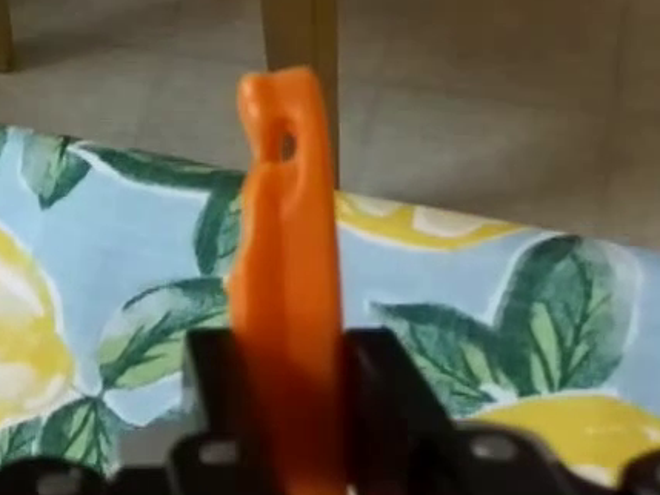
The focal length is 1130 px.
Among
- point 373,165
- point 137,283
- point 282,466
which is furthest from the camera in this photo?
point 373,165

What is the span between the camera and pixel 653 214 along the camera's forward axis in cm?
114.6

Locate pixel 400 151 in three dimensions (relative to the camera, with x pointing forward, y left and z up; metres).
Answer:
(1.178, -0.067, 0.097)

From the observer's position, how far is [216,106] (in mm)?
1200

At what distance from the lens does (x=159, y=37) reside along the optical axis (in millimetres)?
1242

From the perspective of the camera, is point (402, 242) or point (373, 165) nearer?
point (402, 242)

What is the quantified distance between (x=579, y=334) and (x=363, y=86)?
0.97 m

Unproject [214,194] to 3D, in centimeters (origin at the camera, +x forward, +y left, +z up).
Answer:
(27.5, 2.8, 1.3)

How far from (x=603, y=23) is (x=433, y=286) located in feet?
3.43

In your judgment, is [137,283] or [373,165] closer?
[137,283]

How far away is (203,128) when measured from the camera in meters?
1.19

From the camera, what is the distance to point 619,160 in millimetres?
1175

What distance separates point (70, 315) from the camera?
0.26 meters

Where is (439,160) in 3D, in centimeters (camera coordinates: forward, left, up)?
(117.4, -10.4, 8.6)

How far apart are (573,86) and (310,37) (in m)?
0.45

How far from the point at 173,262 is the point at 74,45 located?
1028 mm

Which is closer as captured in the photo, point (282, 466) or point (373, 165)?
point (282, 466)

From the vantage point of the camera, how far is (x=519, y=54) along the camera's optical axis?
1.23m

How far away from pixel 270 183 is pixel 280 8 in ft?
2.19

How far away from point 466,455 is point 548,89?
3.656 feet

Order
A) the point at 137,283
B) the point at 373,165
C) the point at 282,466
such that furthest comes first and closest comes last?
the point at 373,165 > the point at 137,283 > the point at 282,466

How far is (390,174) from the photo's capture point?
3.830 feet

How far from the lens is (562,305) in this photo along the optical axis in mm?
262
